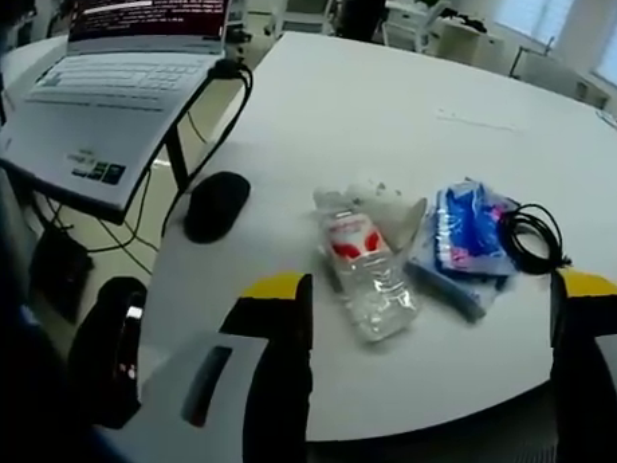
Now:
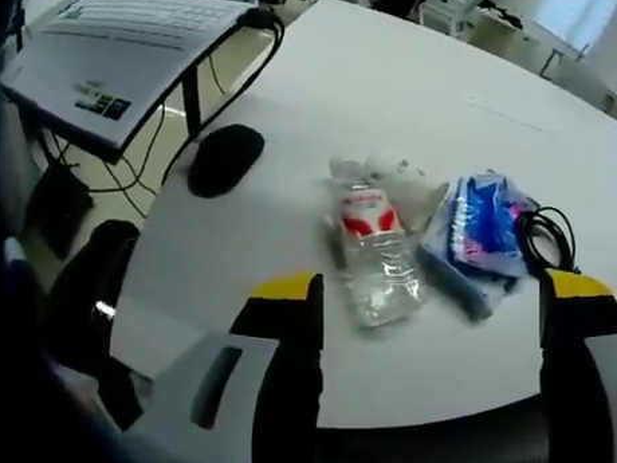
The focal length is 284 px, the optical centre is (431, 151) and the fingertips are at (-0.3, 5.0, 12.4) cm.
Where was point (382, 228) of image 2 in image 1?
[369, 249]
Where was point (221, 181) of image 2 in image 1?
[217, 227]
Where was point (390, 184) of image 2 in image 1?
[371, 208]
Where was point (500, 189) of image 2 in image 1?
[478, 195]
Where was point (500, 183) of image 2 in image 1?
[477, 189]
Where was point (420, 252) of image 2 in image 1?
[409, 266]
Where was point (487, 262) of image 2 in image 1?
[475, 265]
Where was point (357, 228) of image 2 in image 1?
[346, 253]
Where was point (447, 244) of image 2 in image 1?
[434, 255]
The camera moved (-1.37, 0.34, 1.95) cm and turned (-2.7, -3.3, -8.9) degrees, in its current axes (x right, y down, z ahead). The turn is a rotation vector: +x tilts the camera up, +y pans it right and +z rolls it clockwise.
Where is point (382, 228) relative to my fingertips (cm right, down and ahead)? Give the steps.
In image 1: (369, 249)
Lens distortion: small
Corrected for the turn = (369, 249) rotated by (2.7, 3.3, 8.9) degrees = (374, 224)
Shift in x = 374 - 382 = -8 px, too small to triangulate
Estimated depth ≈ 22.5 cm
Right of the camera ≈ -4.1 cm
Down from the camera ≈ 6.3 cm
Offset = (right, down, depth) - fingertips = (-4.1, 6.3, 22.5) - (-0.3, 5.0, 12.4) = (-3.8, 1.3, 10.1) cm
Would closing now pinch that exact spot? no
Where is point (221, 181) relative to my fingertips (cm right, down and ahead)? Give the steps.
In image 1: (217, 227)
Lens distortion: too large to triangulate
Estimated depth ≈ 22.5 cm
Right of the camera ≈ -20.9 cm
Down from the camera ≈ 3.0 cm
Offset = (right, down, depth) - fingertips = (-20.9, 3.0, 22.5) - (-0.3, 5.0, 12.4) = (-20.6, -2.0, 10.1) cm
Would closing now pinch that exact spot? no
